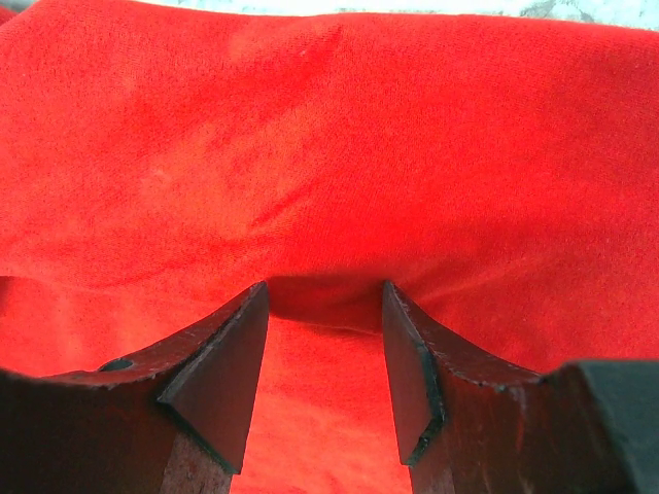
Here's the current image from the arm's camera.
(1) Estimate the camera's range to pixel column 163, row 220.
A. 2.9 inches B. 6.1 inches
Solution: B
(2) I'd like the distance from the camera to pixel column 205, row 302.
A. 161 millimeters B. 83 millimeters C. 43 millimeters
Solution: A
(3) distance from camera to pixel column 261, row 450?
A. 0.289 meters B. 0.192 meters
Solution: B
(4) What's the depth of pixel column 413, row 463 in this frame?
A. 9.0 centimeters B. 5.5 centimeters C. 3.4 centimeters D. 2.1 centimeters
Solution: A
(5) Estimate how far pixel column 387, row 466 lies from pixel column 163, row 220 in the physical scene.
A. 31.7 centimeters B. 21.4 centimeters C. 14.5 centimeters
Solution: C
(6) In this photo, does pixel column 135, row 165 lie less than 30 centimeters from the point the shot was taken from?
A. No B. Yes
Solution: B
